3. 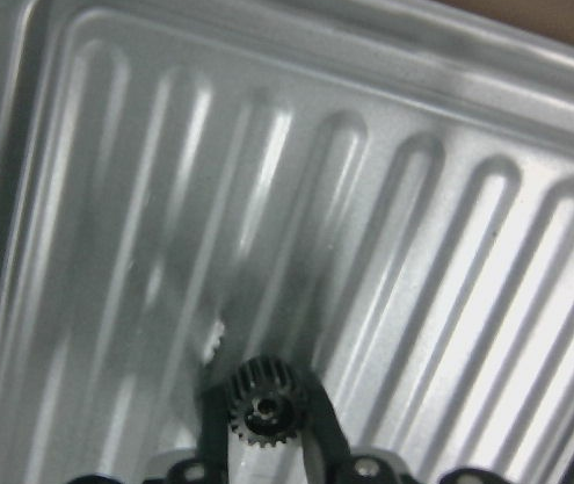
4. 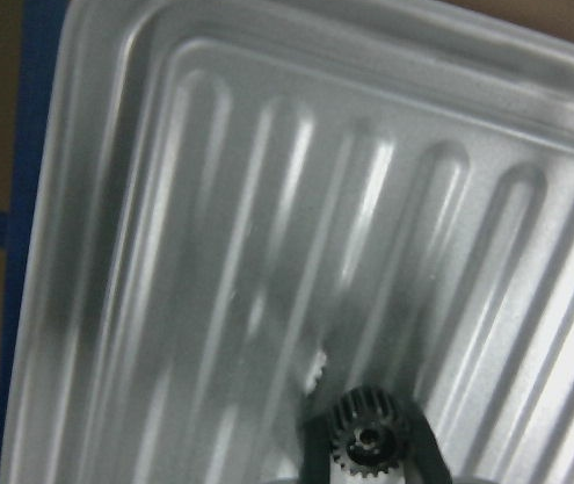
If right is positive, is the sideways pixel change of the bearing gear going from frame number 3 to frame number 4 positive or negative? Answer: positive
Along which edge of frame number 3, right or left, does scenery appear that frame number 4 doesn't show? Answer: right
